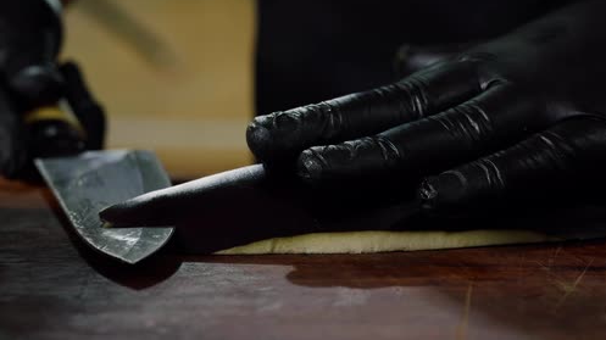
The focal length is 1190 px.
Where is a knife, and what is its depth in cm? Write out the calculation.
Location: (104, 191)
Edges: (51, 157), (160, 247)
Apparent span = sqrt((160 - 51)**2 + (247 - 157)**2) = 141 px
Physical span ~ 4.8 cm
Depth = focal length * physical span / apparent span = 1190 * 4.8 / 141 = 40.5 cm
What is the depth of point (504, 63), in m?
0.397
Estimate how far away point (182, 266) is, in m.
0.353
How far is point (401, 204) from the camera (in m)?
0.372
